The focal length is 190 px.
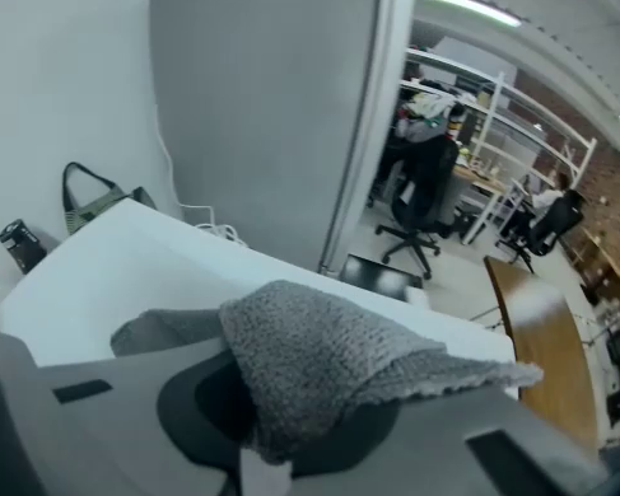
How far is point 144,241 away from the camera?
16.3 cm

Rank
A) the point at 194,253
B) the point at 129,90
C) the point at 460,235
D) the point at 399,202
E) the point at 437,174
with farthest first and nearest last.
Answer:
the point at 460,235
the point at 399,202
the point at 437,174
the point at 129,90
the point at 194,253

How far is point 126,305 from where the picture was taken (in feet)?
0.378

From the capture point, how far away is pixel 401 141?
1118mm

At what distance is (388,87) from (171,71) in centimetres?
45.1

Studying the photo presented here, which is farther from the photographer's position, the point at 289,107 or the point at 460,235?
the point at 460,235

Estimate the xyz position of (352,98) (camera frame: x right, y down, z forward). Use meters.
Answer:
(0.084, -0.266, 0.289)

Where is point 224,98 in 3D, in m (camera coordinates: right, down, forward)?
(-0.166, -0.306, 0.300)

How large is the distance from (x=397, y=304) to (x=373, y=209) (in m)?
2.275

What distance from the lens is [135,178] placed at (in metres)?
0.414

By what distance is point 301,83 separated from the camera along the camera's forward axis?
10.93 inches

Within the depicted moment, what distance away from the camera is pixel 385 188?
2210 mm

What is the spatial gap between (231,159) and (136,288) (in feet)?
1.194

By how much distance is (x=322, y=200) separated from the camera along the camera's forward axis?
43.9cm

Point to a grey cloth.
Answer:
[339,356]

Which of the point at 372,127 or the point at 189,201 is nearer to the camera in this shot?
the point at 372,127

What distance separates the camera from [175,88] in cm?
27.9

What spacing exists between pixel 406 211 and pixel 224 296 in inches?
57.89
